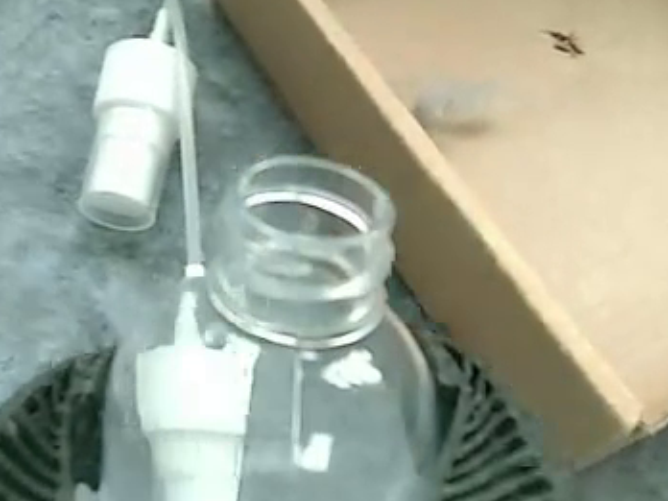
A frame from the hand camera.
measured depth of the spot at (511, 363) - 17.6 cm.
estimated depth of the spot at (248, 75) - 21.6 cm.
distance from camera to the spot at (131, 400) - 10.6 cm.
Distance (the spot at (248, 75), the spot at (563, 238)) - 8.6 cm.
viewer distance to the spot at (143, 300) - 18.6 cm.
